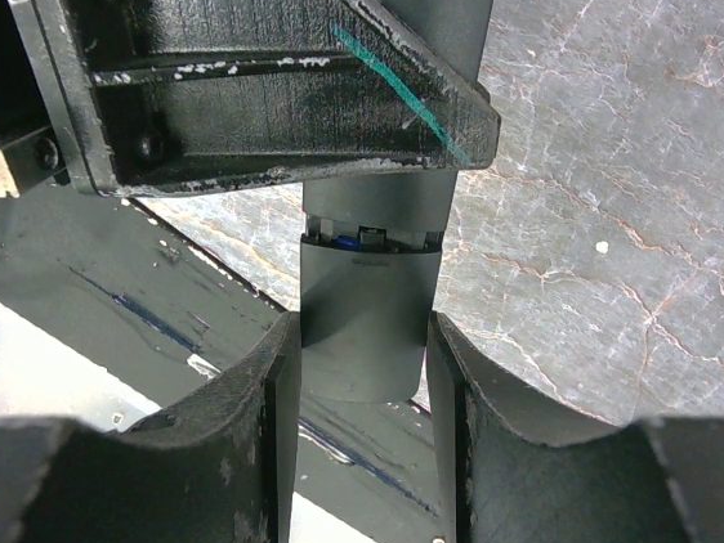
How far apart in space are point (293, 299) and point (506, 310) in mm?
129

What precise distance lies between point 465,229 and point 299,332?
0.17m

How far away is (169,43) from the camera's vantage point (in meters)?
0.10

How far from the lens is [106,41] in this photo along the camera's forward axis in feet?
0.30

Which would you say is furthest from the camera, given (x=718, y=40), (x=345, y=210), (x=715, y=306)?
(x=715, y=306)

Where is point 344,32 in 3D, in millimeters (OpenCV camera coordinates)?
(-3, -46, 96)

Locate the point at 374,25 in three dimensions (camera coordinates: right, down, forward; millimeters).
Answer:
(2, -47, 94)

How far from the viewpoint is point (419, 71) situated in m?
0.10

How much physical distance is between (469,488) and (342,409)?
26.5 centimetres

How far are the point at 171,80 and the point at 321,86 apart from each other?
29mm

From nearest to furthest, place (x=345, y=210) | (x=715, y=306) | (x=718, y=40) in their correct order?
(x=345, y=210)
(x=718, y=40)
(x=715, y=306)

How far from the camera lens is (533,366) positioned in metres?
0.31

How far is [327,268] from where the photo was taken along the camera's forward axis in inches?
5.40

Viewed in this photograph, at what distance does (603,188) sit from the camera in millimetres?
265

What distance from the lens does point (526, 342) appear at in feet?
1.00

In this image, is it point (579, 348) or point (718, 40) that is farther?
point (579, 348)

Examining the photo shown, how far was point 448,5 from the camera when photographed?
9.8 cm

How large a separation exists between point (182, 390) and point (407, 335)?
243 millimetres

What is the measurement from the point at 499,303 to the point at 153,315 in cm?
21.5

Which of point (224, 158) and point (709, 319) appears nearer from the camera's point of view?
point (224, 158)

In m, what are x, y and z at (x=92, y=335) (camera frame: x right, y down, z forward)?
(-0.176, 0.042, 0.332)

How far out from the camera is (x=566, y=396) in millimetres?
318
